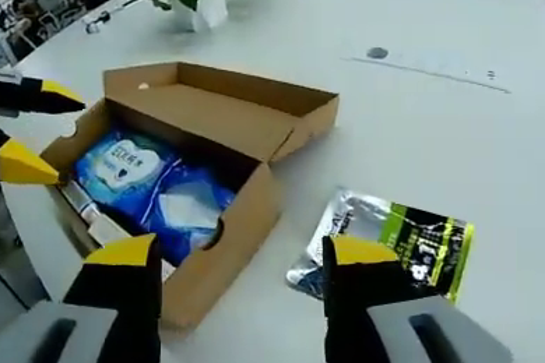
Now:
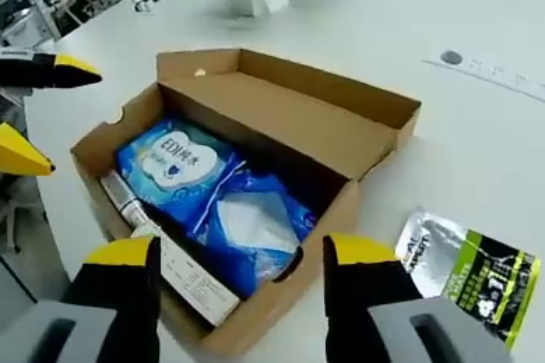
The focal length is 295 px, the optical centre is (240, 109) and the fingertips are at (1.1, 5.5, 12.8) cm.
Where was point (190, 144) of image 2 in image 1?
[136, 149]
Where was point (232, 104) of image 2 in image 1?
[169, 111]
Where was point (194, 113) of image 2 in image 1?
[138, 123]
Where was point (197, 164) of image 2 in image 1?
[142, 165]
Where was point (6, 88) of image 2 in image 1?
out of view
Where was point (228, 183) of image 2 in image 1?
[168, 178]
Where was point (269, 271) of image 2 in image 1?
[199, 244]
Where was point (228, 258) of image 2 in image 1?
[168, 238]
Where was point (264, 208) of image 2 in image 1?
[197, 196]
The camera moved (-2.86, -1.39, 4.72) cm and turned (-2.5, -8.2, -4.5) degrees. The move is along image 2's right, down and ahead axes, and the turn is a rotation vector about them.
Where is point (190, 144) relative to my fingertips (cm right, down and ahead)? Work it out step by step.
Match in image 1: (136, 149)
Lens distortion: too large to triangulate
Depth ≈ 34.8 cm
Right of the camera = (x - centre x) * depth / focal length = (190 - 240) * 34.8 / 295 = -5.9 cm
Down from the camera = (y - centre y) * depth / focal length = (144 - 109) * 34.8 / 295 = 4.1 cm
Offset = (right, down, depth) - fingertips = (-5.9, 4.1, 34.8) - (1.1, 5.5, 12.8) = (-7.0, -1.4, 22.0) cm
Between the fingers? no
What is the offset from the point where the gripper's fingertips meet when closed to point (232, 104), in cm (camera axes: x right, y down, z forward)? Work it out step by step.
Match in image 1: (169, 111)
Lens distortion: too large to triangulate
Depth ≈ 32.6 cm
Right of the camera = (x - centre x) * depth / focal length = (232 - 240) * 32.6 / 295 = -0.9 cm
Down from the camera = (y - centre y) * depth / focal length = (104 - 109) * 32.6 / 295 = -0.6 cm
Offset = (right, down, depth) - fingertips = (-0.9, -0.6, 32.6) - (1.1, 5.5, 12.8) = (-2.0, -6.1, 19.8) cm
Between the fingers? no
